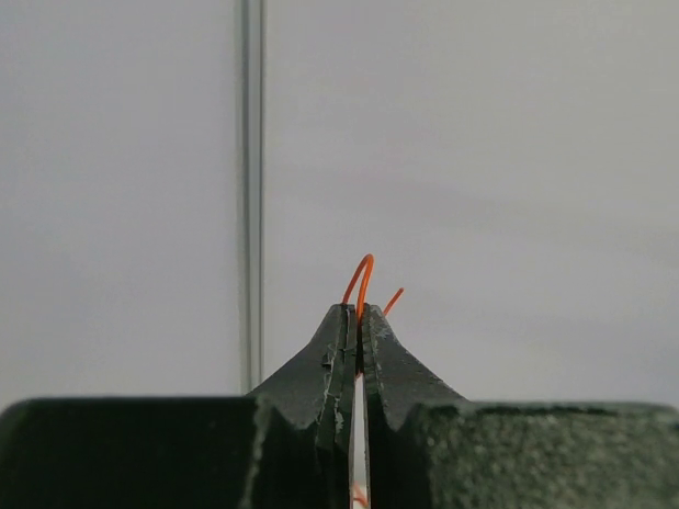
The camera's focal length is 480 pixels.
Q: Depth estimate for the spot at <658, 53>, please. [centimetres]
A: Roughly 48.6 centimeters.
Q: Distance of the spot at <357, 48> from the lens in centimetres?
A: Close to 57.0 centimeters.
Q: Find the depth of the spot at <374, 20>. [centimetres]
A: About 55.1 centimeters.
